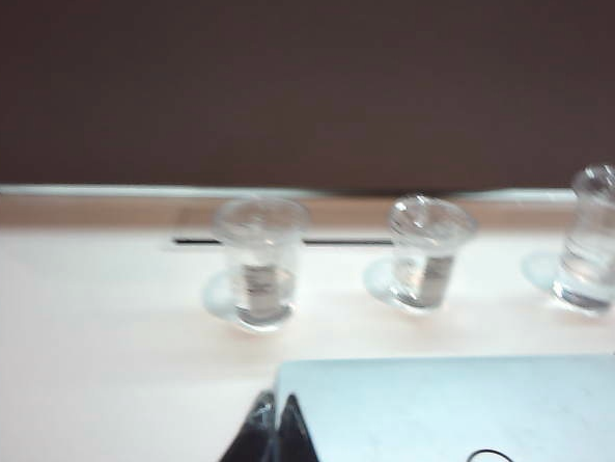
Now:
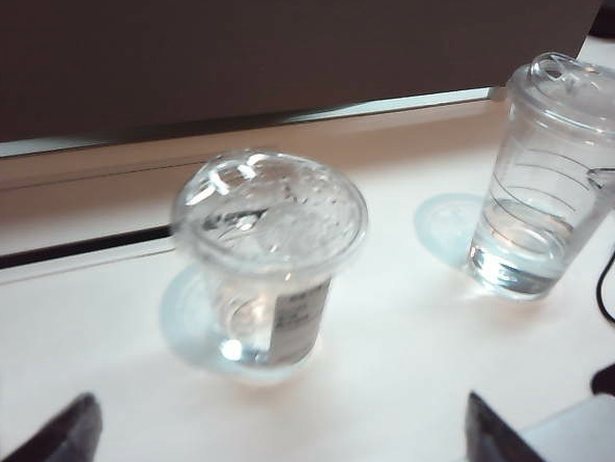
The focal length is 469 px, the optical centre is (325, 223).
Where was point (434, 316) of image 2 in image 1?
[520, 310]
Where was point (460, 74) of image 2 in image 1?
hidden
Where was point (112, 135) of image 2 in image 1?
[342, 192]
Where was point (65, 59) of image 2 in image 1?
[332, 148]
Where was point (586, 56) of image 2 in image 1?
out of view
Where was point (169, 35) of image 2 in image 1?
[386, 140]
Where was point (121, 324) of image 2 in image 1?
[344, 277]
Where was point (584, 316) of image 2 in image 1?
out of view
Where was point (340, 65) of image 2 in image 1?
[488, 164]
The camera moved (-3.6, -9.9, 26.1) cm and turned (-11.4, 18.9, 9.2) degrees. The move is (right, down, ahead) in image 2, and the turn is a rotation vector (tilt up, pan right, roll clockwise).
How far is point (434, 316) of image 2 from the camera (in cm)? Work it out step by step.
Match in image 1: (520, 310)
Lens distortion: small
Without the rotation = (520, 310) rotated by (11.4, -18.9, -9.2) degrees = (357, 195)
Disparity in y = 195 - 316 = -121 px
Pixels from centre = 195 - 223 = -28 px
Depth = (focal length × move down - pixels from centre × move ahead) / disparity = (469 × (-9.9) - (-28) × 26.1) / (-121) = (-4643.1 - (-730.8)) / (-121) = -3912.3 / (-121) = 32.3 cm
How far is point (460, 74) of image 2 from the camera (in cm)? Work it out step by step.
Match in image 1: hidden, so can't triangulate
Estimated depth ≈ 53.6 cm
